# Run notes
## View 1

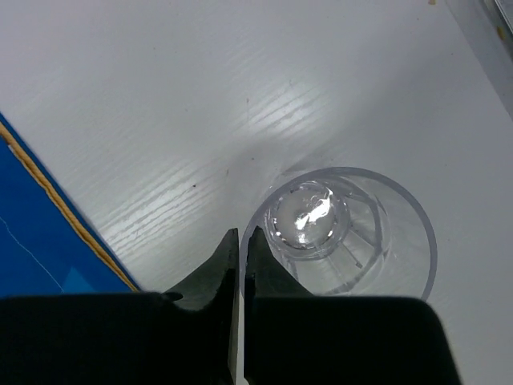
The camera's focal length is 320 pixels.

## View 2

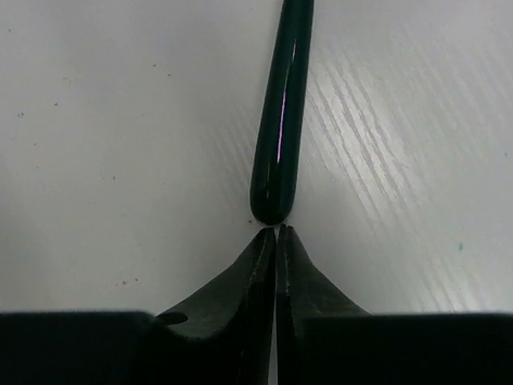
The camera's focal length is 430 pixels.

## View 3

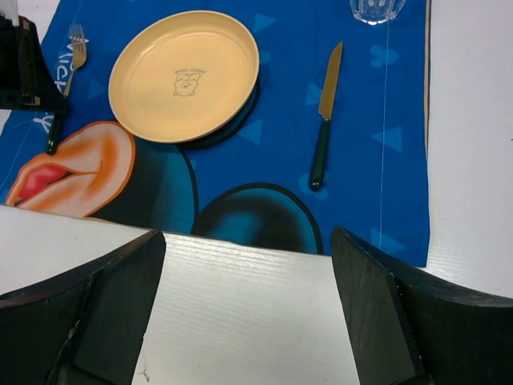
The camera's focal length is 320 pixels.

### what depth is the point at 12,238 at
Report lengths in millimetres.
About 403 millimetres from the camera.

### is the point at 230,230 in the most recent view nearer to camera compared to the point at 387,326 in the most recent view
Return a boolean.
False

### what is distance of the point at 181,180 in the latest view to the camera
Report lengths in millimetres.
376 millimetres from the camera.

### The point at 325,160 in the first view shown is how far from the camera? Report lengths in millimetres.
Approximately 213 millimetres.

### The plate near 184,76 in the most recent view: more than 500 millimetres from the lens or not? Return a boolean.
False

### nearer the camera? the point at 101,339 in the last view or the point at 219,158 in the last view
It's the point at 101,339 in the last view.

